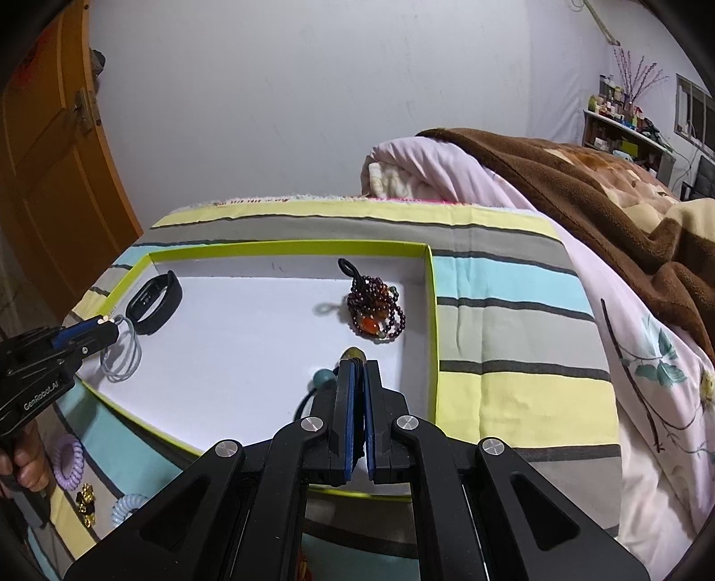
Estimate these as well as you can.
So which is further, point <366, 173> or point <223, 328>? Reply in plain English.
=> Probably point <366, 173>.
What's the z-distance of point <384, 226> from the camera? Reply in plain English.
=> Close to 10.1 inches.
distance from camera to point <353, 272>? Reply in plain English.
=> I'd say 6.4 inches.
